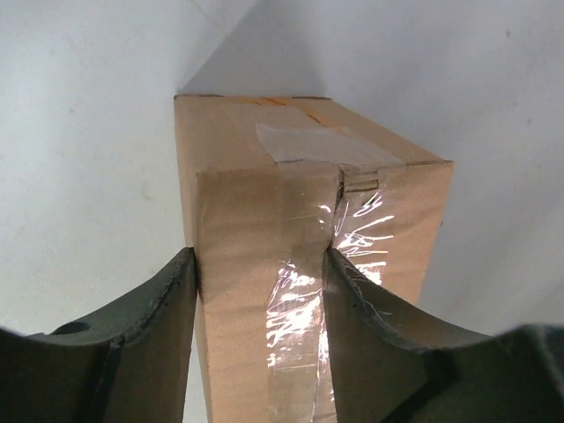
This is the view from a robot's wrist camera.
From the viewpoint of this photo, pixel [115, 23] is 7 inches away.
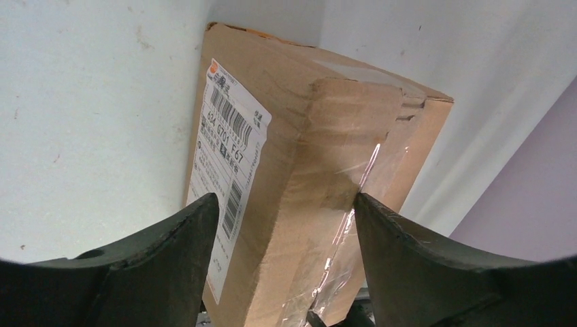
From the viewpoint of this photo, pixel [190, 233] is 4 inches away.
